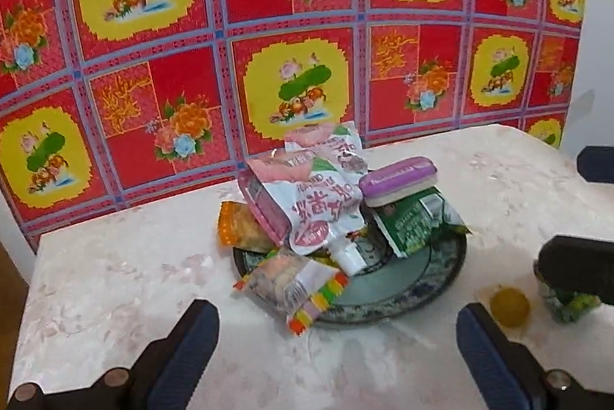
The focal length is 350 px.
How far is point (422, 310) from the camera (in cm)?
22.4
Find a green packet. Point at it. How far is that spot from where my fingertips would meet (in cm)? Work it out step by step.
Where the fingertips would meet: at (334, 301), depth ≈ 13.1 cm
Green packet: at (422, 215), depth ≈ 24.1 cm
Forward = object depth - fingertip depth = 24.1 - 13.1 = 11.0 cm
Right of the fingertips ≈ 6.1 cm
Down from the fingertips ≈ -3.0 cm
Distance = sqrt(forward^2 + right^2 + down^2) = sqrt(11.0^2 + 6.1^2 + (-3.0)^2) = 12.9 cm
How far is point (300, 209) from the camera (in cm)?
21.7
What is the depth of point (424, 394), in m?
0.175
